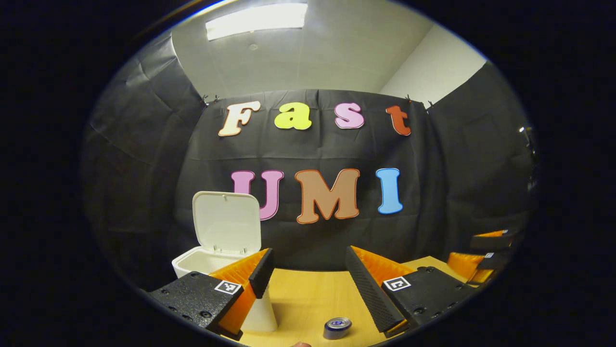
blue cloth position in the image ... Blue cloth not visible
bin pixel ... (227, 221)
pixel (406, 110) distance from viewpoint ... 81.1 centimetres
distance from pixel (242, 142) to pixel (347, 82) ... 162.6 centimetres
